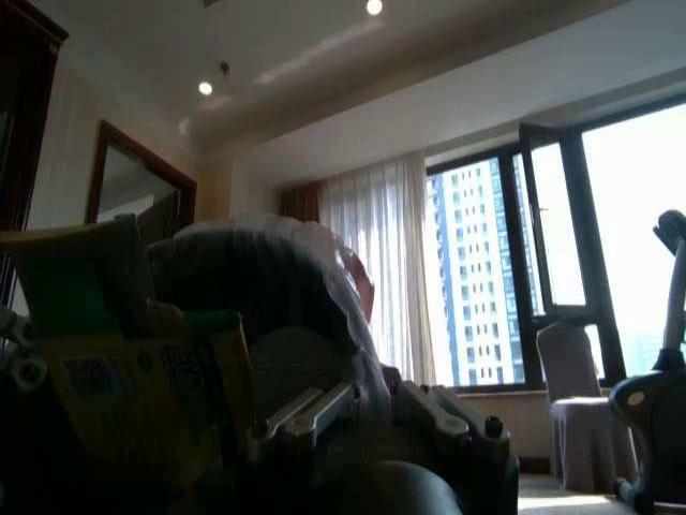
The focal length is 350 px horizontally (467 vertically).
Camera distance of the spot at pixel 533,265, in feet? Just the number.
10.5
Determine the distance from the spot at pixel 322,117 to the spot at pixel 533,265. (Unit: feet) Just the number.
7.2
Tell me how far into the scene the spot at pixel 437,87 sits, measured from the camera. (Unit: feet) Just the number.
9.1
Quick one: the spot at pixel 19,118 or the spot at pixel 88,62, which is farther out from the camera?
spot at pixel 88,62
